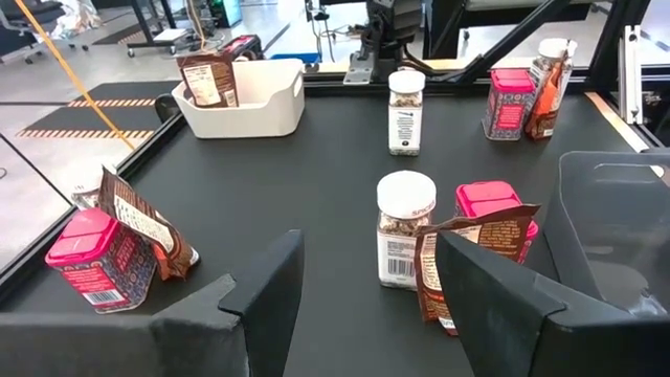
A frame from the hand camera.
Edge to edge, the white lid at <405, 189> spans 44 mm.
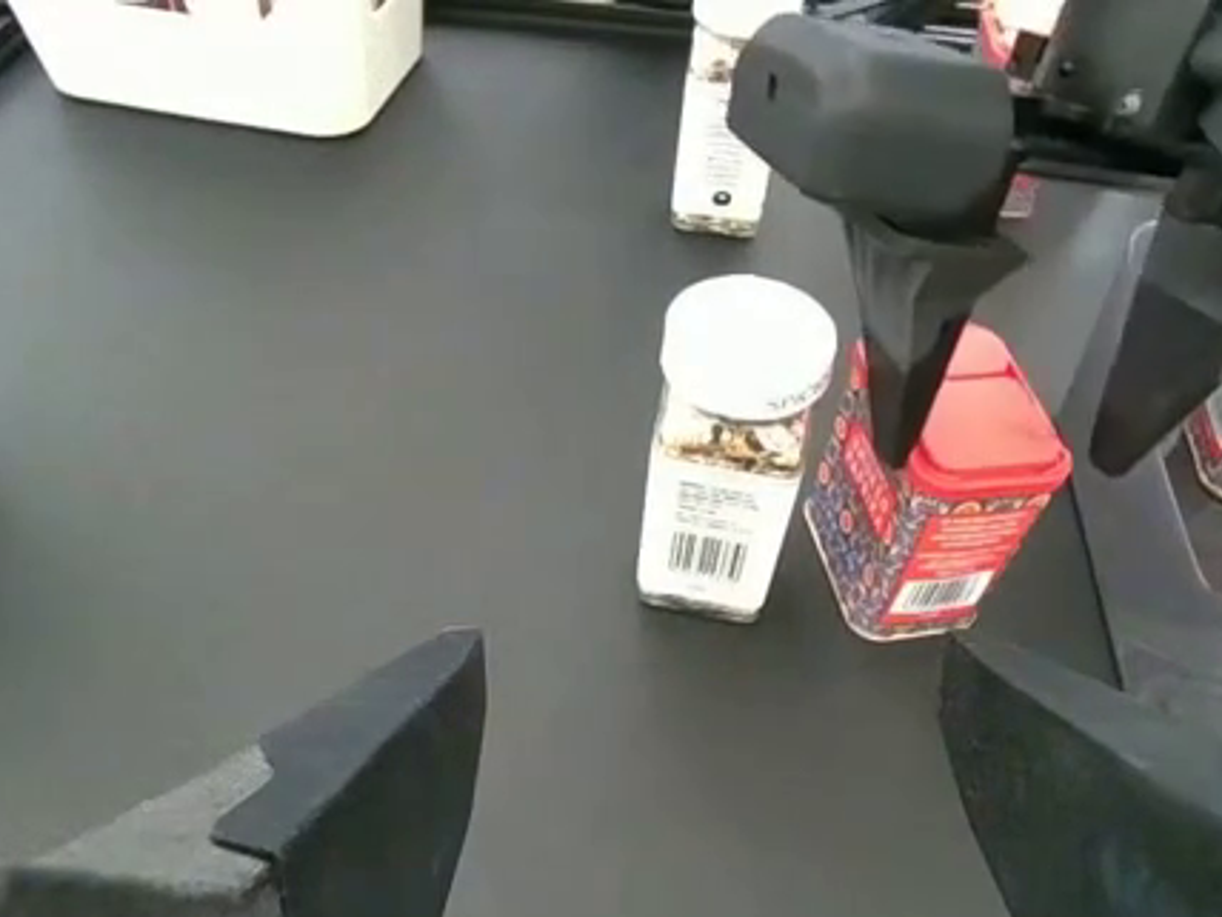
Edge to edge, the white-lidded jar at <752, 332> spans 41 mm.
